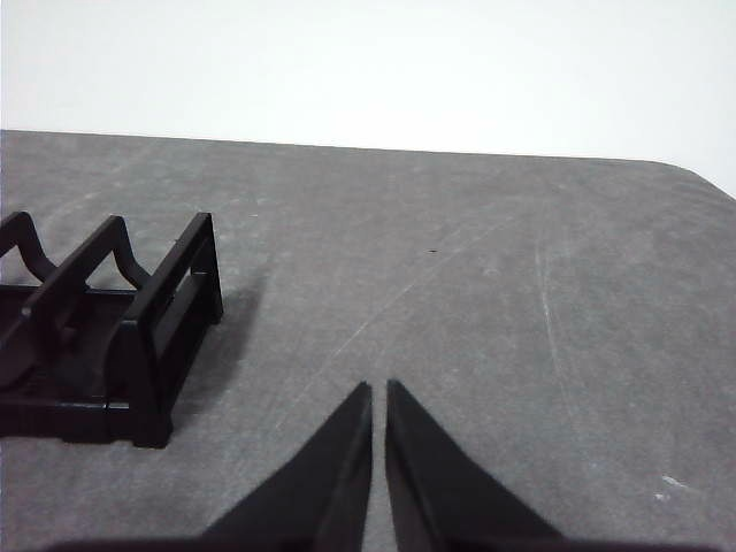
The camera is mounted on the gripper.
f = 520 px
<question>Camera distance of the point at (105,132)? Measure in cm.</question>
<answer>about 68.7 centimetres</answer>
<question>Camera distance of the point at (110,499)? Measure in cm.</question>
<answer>about 23.8 centimetres</answer>
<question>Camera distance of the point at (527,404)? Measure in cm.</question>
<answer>about 30.5 centimetres</answer>
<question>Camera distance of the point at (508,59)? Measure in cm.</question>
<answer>about 65.2 centimetres</answer>
